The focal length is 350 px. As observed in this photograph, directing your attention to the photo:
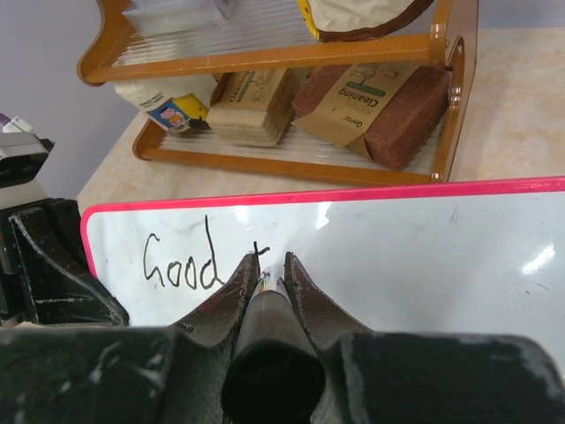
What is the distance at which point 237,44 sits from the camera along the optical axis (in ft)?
1.218

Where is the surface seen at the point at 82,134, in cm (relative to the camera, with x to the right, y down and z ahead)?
(-40.1, -16.1, 68.7)

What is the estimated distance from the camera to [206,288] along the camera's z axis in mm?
236

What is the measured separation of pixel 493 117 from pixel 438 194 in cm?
28.9

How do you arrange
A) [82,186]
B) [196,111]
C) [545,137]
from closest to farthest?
1. [545,137]
2. [196,111]
3. [82,186]

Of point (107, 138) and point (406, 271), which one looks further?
point (107, 138)

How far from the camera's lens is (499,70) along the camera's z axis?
400 millimetres

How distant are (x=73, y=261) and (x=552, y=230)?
1.072 ft

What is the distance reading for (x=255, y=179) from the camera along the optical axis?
1.581 feet

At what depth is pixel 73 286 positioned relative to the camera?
288mm

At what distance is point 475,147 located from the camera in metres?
0.371

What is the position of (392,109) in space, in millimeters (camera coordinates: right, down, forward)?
(110, -106, 345)

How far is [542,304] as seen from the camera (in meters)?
0.148

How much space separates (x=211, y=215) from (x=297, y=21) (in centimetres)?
24.2

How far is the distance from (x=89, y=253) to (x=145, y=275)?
0.063m

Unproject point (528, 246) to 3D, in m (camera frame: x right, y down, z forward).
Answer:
(0.105, 0.014, 0.146)

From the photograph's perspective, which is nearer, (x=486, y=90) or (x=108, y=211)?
(x=108, y=211)

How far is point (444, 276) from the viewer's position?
0.537ft

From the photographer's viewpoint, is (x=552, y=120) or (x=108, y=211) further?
(x=552, y=120)

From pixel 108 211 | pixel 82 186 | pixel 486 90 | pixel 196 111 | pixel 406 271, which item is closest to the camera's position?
pixel 406 271

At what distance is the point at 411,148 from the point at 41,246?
1.157ft

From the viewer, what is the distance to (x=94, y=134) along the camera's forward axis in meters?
0.703
